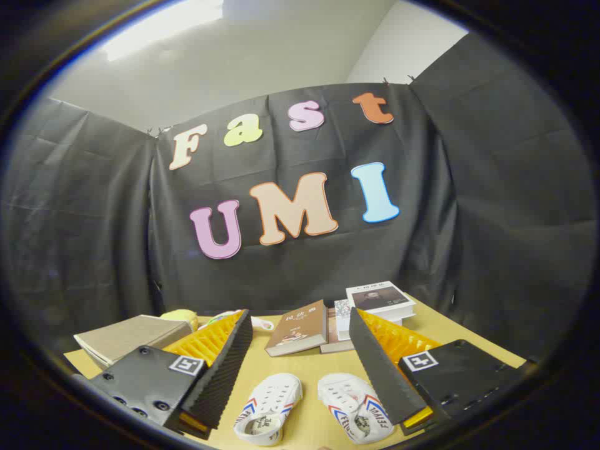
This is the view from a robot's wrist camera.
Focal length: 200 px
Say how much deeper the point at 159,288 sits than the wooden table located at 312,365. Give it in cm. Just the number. 58.4
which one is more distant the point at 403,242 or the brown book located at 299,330 point at 403,242
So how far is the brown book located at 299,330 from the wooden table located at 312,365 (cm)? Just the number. 12.9
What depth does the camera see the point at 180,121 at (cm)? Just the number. 119.3
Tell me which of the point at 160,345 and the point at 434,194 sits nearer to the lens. point at 160,345
